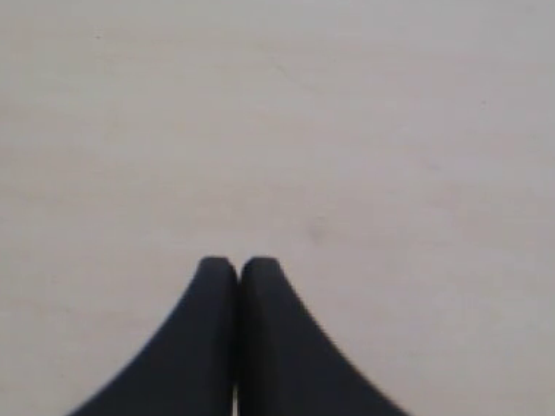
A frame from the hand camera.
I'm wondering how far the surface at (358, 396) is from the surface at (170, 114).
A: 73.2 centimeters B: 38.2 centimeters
B: 38.2 centimeters
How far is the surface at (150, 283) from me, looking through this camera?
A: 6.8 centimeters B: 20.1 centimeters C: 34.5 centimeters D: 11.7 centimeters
C: 34.5 centimeters
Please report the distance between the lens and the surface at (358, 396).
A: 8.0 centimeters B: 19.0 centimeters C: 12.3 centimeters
A: 8.0 centimeters
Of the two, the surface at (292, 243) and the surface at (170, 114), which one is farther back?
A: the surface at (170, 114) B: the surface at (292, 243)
A: the surface at (170, 114)
